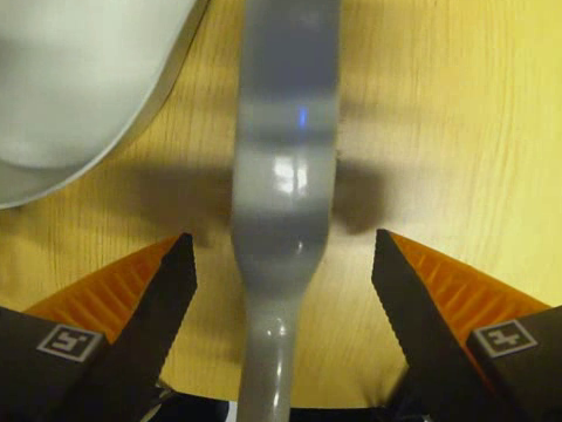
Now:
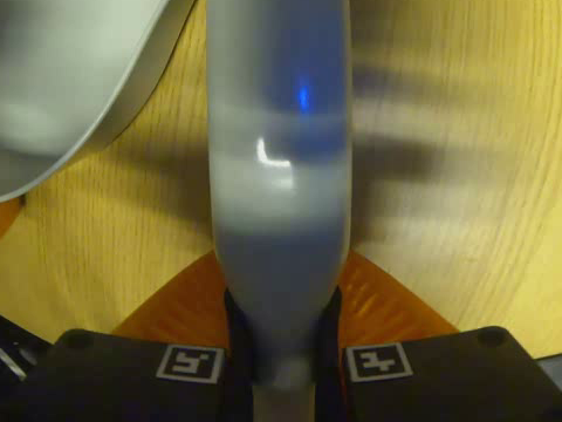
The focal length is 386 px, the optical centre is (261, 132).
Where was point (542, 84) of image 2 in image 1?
[494, 98]
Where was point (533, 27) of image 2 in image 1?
[485, 50]
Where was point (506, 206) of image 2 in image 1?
[467, 203]
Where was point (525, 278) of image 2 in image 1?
[490, 267]
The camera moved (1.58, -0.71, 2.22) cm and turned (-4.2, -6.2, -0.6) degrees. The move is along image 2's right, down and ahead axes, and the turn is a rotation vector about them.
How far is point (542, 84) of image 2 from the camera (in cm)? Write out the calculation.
In image 1: (494, 98)
Lens distortion: too large to triangulate
Depth by eye: about 13.5 cm
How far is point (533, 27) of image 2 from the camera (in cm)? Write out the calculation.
In image 1: (485, 50)
Lens distortion: too large to triangulate
Depth by eye: about 13.3 cm
